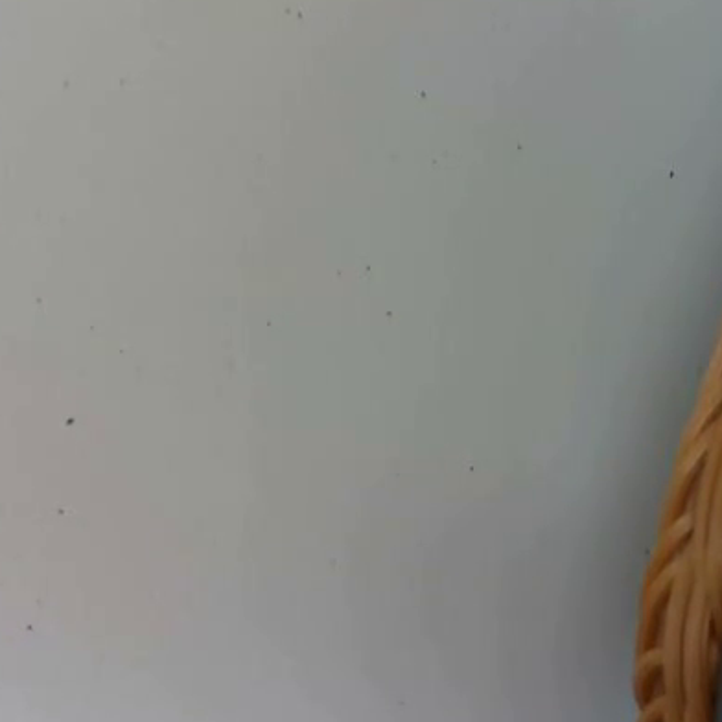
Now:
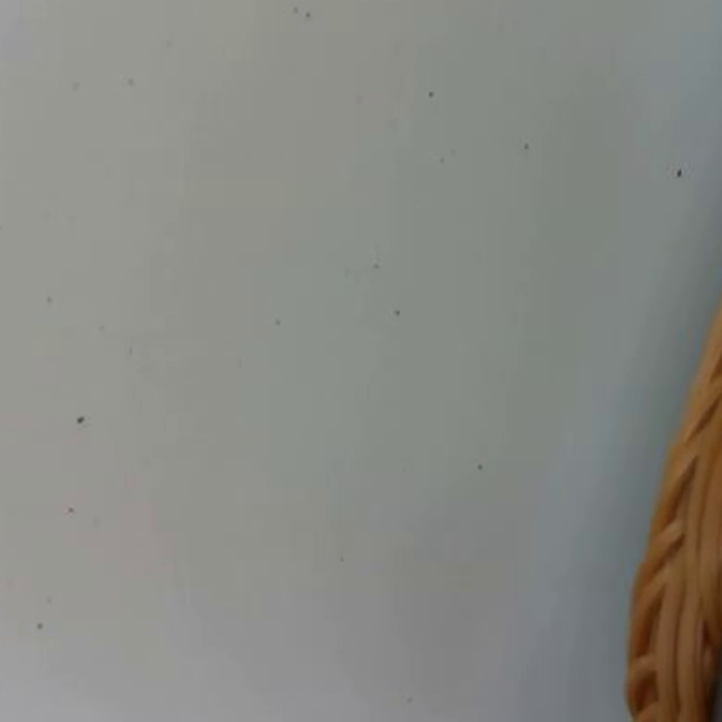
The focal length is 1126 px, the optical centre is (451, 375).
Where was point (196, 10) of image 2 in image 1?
[187, 10]
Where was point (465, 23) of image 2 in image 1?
[458, 23]
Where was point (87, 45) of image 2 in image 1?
[77, 45]
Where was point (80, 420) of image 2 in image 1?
[69, 423]
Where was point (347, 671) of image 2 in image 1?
[338, 675]
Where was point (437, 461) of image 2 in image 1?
[430, 464]
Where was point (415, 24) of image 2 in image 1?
[408, 25]
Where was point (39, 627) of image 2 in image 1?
[27, 631]
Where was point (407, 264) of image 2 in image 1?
[400, 265]
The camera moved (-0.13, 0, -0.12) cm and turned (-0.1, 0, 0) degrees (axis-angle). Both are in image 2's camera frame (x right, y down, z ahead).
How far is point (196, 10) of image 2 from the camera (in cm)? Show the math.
Same point in image 1: (187, 10)
Lens distortion: small
Corrected for the turn = (187, 10) rotated by (0.1, 0, 0) degrees = (187, 8)
Parallax in x = 187 − 196 = -9 px, too small to triangulate
Depth ≈ 20.6 cm
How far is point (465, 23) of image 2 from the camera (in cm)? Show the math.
Same point in image 1: (458, 23)
Lens distortion: small
Corrected for the turn = (458, 23) rotated by (0.1, 0, 0) degrees = (458, 21)
Parallax in x = 458 − 465 = -7 px, too small to triangulate
Depth ≈ 24.6 cm
